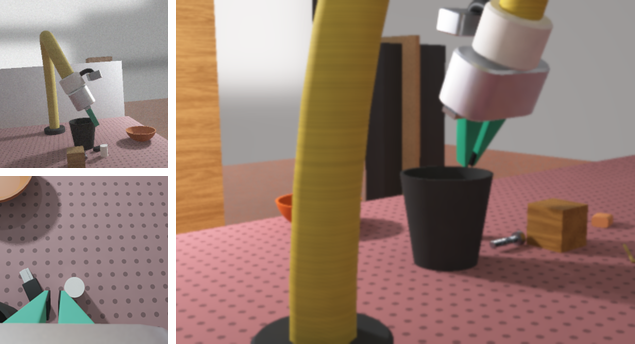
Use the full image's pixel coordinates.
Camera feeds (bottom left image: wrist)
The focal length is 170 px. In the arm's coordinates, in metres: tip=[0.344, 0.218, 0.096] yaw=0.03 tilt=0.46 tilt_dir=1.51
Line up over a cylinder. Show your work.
Cylinder: at (74, 287)
Spot straight below the gripper: (57, 298)
Gap right in the picture ≈ 0.019 m
Gap up in the picture ≈ 0.011 m
Picture right, in the arm's axes = (cos(yaw), sin(yaw)) = (cos(0.03), sin(0.03)) = (1.000, 0.030)
Picture up, in the arm's axes = (-sin(yaw), cos(yaw)) = (-0.030, 1.000)
Move = gap right × picture right + gap up × picture up = 0.019 × (1.000, 0.030) + 0.011 × (-0.030, 1.000) = (0.019, 0.012) m
Goal = tip + move = (0.344, 0.218) + (0.019, 0.012) = (0.363, 0.230) m
Distance to move = √(0.019² + 0.012²) = 0.022 m
Lined up before moving (within 0.02 m)? 0.022 ≥ 0.02, so no
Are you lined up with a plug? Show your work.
Plug: at (30, 285)
Spot straight below the gripper: (57, 298)
Gap right in the picture ≈ -0.032 m
Gap up in the picture ≈ 0.015 m
Picture right, in the arm's axes = (cos(yaw), sin(yaw)) = (cos(0.03), sin(0.03)) = (1.000, 0.030)
Picture up, in the arm's axes = (-sin(yaw), cos(yaw)) = (-0.030, 1.000)
Move = gap right × picture right + gap up × picture up = -0.032 × (1.000, 0.030) + 0.015 × (-0.030, 1.000) = (-0.032, 0.014) m
Goal = tip + move = (0.344, 0.218) + (-0.032, 0.014) = (0.312, 0.232) m
Distance to move = √((-0.032)² + 0.014²) = 0.035 m
Lined up (within 0.02 m)? 0.035 ≥ 0.02, so no
